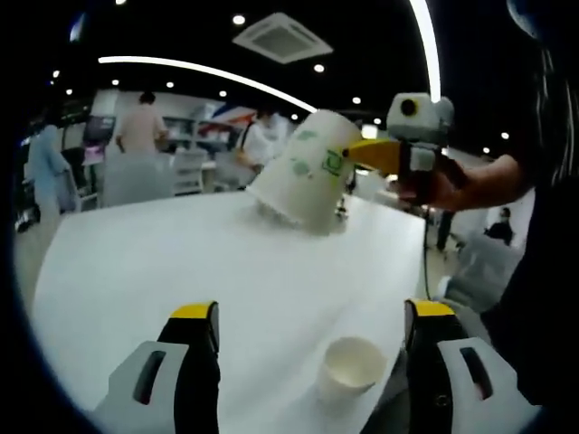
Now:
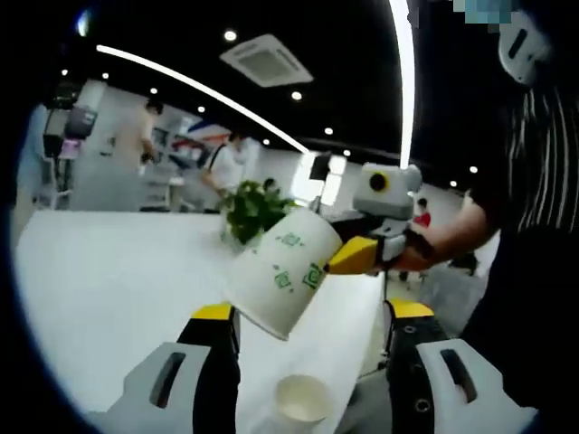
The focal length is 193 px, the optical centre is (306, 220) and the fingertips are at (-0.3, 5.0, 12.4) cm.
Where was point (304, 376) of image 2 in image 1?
[354, 338]
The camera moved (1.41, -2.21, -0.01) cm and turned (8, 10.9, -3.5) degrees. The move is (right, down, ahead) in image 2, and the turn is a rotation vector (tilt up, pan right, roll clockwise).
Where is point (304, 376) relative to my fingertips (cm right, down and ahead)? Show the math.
Same point in image 1: (354, 338)
Lens distortion: too large to triangulate
Estimated depth ≈ 18.2 cm
Right of the camera ≈ -0.3 cm
Down from the camera ≈ 19.4 cm
Offset = (right, down, depth) − fingertips = (-0.3, 19.4, 18.2) − (-0.3, 5.0, 12.4) = (0.0, 14.4, 5.8) cm
Between the fingers? no
